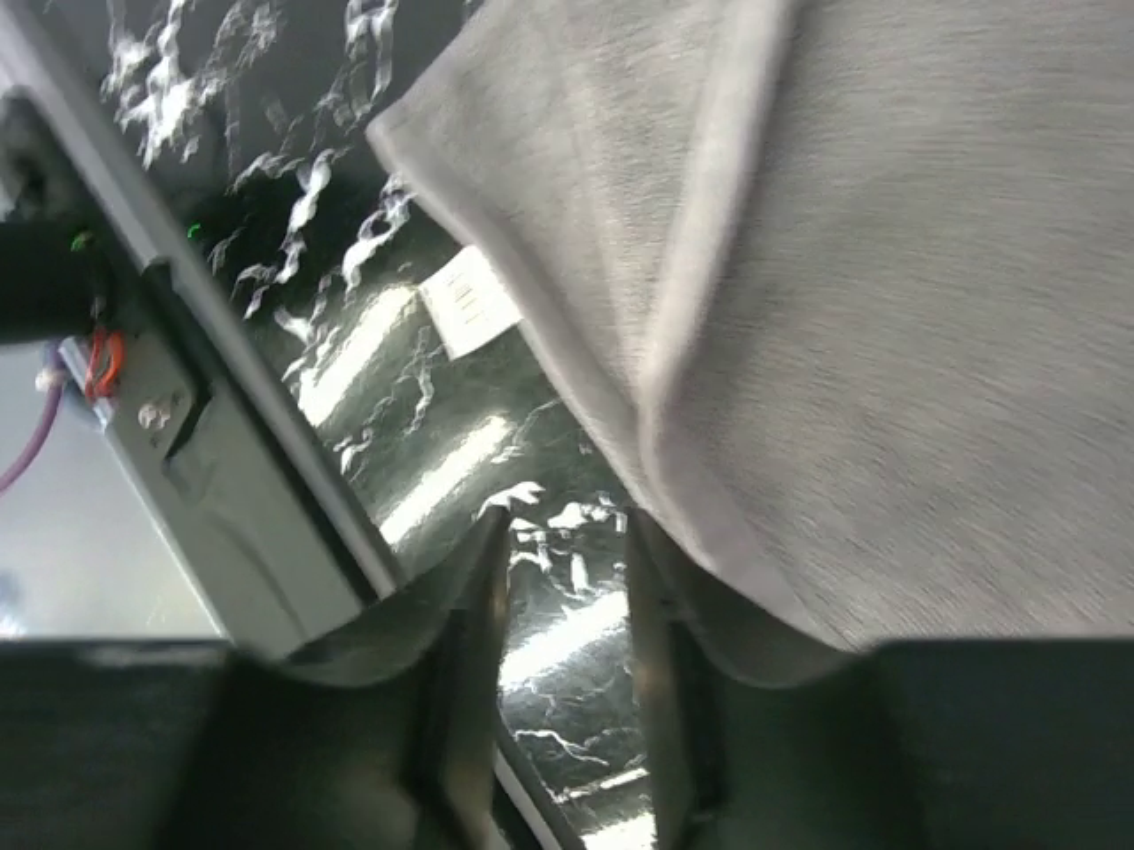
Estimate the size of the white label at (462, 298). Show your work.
Real span ≈ 2.9 cm
Edge pixels: (443, 267), (487, 340)
Span in pixels = sqrt((487 - 443)^2 + (340 - 267)^2) = 85 px
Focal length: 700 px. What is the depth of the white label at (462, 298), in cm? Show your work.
Depth = focal length * real span / span in pixels = 700 * 2.9 / 85 = 23.9 cm
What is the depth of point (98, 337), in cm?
35.5
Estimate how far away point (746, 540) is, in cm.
19.5
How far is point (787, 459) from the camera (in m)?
0.184
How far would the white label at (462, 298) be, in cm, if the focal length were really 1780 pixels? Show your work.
Depth = focal length * real span / span in pixels = 1780 * 2.9 / 85 = 60.7 cm
